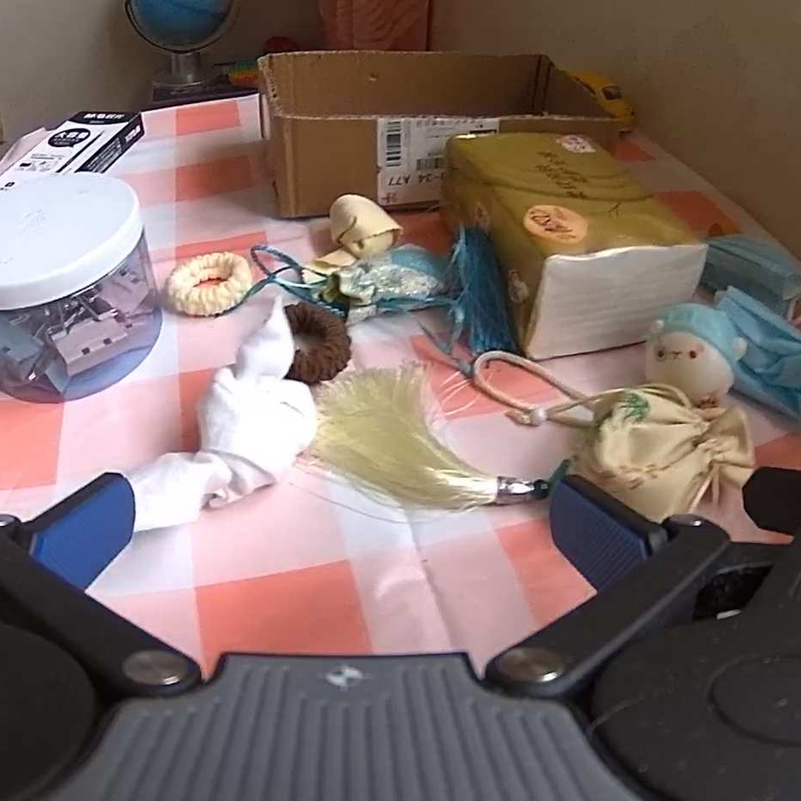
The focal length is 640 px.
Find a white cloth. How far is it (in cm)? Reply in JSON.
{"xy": [257, 420], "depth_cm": 23.2}
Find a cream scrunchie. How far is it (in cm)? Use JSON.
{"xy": [205, 285], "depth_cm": 34.6}
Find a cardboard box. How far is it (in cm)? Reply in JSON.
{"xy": [352, 123], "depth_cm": 35.2}
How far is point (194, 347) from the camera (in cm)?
30.8
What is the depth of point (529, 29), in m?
0.688
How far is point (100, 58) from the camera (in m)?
1.209
